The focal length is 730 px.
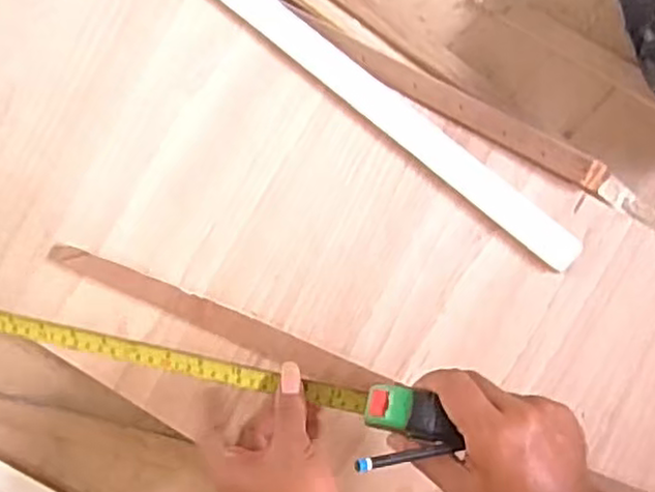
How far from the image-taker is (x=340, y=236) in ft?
2.121

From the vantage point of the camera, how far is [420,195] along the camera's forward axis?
636 millimetres

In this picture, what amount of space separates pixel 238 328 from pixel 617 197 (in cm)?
34.6

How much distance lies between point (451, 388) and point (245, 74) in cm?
35.6

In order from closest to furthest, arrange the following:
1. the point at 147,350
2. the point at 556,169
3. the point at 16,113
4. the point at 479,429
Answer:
the point at 479,429 < the point at 147,350 < the point at 556,169 < the point at 16,113

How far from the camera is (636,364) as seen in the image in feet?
1.937

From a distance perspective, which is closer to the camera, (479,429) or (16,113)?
(479,429)

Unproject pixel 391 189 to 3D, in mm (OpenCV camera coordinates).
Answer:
(57, -48, 642)

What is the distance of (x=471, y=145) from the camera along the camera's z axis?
642 millimetres

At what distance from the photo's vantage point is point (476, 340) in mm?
610

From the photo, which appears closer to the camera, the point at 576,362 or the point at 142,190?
the point at 576,362

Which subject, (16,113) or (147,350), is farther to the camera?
(16,113)

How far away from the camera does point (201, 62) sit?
2.243 feet

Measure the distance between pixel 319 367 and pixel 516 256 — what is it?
0.634ft

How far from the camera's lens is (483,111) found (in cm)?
63.2

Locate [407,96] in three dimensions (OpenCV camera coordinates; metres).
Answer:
(0.071, -0.128, 0.650)

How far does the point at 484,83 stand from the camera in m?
0.655

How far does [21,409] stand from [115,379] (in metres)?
0.099

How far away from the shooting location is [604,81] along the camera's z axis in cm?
66.1

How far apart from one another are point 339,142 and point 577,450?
13.13 inches

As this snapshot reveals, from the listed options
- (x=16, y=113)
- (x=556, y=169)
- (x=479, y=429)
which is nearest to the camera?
(x=479, y=429)

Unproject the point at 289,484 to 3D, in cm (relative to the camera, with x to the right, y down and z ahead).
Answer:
(-2.5, 15.7, 47.0)

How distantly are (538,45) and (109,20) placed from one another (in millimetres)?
391
